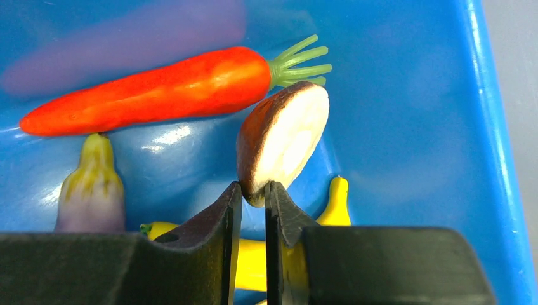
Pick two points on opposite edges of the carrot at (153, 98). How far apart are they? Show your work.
Physical size: about 17.3 cm
Opposite edges: (24, 131), (304, 61)
Size in the image = sqrt((304 - 24)^2 + (131 - 61)^2) = 289 px
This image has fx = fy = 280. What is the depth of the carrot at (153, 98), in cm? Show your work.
Depth = focal length * physical size / size in the image = 280 * 17.3 / 289 = 16.8 cm
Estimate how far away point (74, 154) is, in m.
0.160
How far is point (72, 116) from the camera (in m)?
0.147
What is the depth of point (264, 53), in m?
0.195
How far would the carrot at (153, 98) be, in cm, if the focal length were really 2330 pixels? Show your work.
Depth = focal length * physical size / size in the image = 2330 * 17.3 / 289 = 139.5 cm
